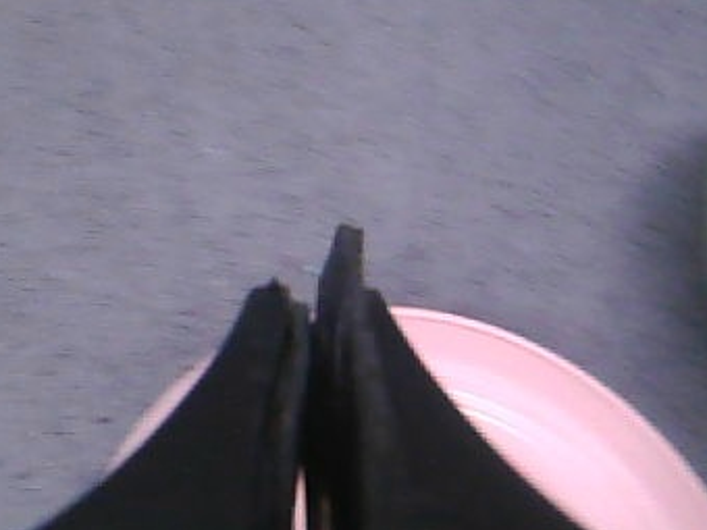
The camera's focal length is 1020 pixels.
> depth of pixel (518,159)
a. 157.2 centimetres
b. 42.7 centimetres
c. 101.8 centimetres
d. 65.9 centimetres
b
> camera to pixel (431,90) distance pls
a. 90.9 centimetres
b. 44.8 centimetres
b
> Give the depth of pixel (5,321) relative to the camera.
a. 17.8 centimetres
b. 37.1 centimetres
b
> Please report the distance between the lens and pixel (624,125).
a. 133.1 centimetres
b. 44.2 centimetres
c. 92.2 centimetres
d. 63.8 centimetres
b
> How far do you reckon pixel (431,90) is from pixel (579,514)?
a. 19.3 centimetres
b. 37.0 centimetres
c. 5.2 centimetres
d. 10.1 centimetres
a
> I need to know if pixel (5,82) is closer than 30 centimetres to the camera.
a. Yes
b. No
b
